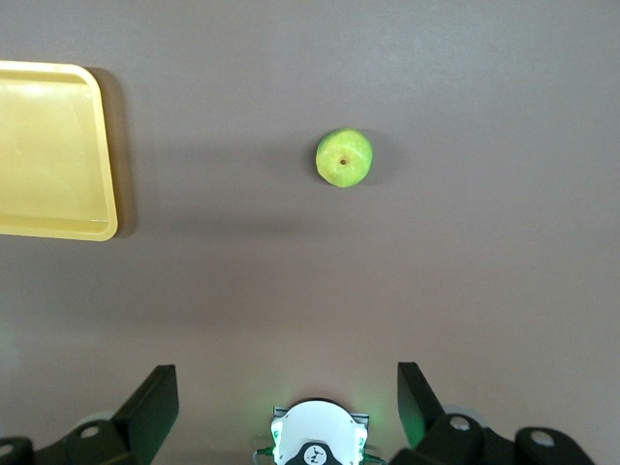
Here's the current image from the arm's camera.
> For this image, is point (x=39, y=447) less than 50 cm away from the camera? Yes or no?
No
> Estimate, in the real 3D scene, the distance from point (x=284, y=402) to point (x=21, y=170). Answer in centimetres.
61.7 cm
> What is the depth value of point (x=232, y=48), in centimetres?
51.5 cm
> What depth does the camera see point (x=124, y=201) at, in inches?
24.0 in
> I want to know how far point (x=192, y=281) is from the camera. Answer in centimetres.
65.3 cm
